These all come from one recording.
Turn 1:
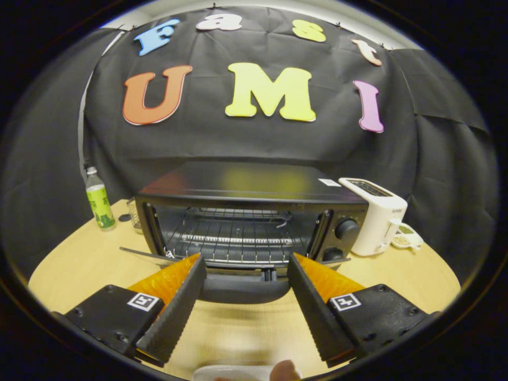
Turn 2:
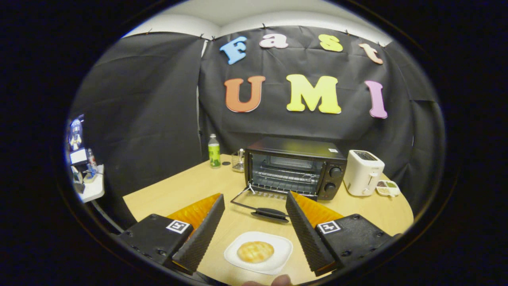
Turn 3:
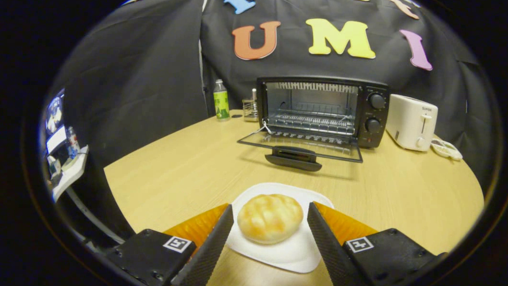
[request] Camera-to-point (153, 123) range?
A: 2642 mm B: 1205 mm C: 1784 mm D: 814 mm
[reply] D
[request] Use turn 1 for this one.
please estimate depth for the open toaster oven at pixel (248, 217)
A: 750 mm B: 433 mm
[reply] B
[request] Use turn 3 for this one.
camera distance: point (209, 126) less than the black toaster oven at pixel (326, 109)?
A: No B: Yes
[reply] A
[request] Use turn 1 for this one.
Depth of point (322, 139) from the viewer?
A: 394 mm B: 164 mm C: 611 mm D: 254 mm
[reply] C
